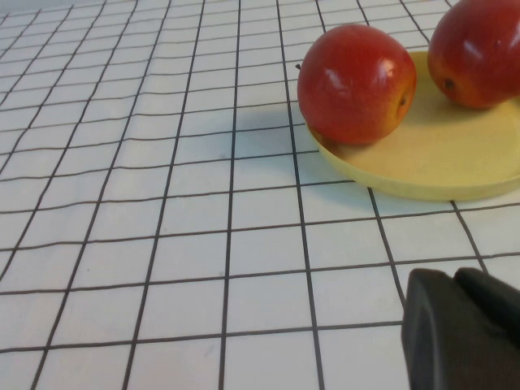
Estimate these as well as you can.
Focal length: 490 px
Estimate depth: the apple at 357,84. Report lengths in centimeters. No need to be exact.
32 cm

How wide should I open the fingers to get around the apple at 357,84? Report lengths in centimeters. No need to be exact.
8 cm

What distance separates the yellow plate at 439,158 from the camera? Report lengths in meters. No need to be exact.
0.35 m

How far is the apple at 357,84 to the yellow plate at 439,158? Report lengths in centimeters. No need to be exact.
8 cm

